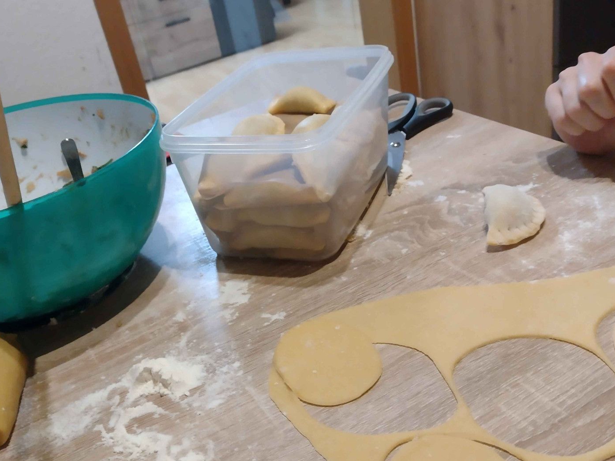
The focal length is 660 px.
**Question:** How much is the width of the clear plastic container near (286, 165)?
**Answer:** 7.5 in.

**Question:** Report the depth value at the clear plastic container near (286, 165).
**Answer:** 23.7 in.

